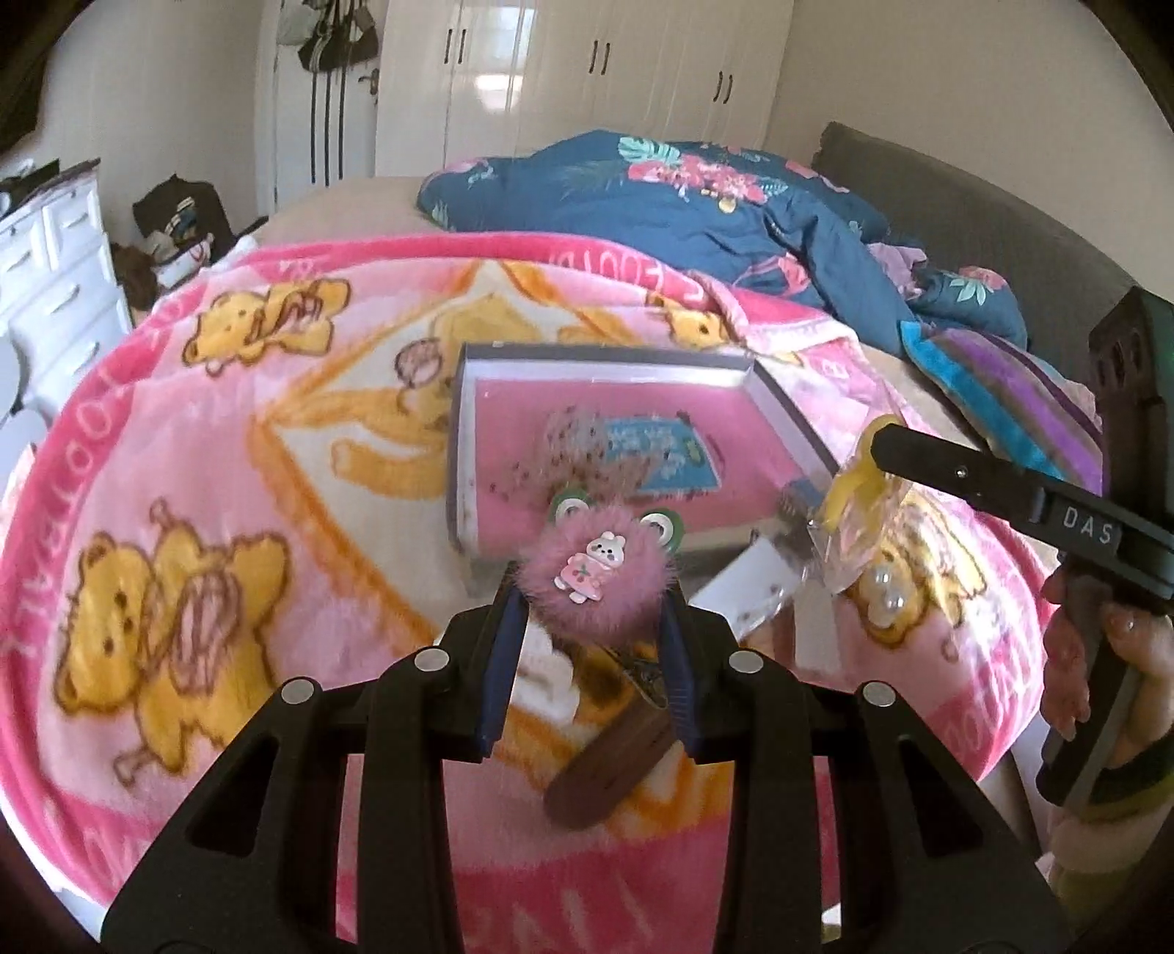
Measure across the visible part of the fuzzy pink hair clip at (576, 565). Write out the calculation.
Physical size ≈ 3.5 cm
Endpoints: (525, 554), (668, 586)
Size in pixels = sqrt((668 - 525)^2 + (586 - 554)^2) = 147 px
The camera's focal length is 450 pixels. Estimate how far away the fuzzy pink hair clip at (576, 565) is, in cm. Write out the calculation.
Distance from the camera = focal length * physical size / size in pixels = 450 * 3.5 / 147 = 10.7 cm
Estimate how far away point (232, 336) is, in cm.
36.8
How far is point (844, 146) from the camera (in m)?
1.50
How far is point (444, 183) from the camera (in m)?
0.77
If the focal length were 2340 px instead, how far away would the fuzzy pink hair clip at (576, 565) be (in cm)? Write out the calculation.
Distance from the camera = focal length * physical size / size in pixels = 2340 * 3.5 / 147 = 55.7 cm
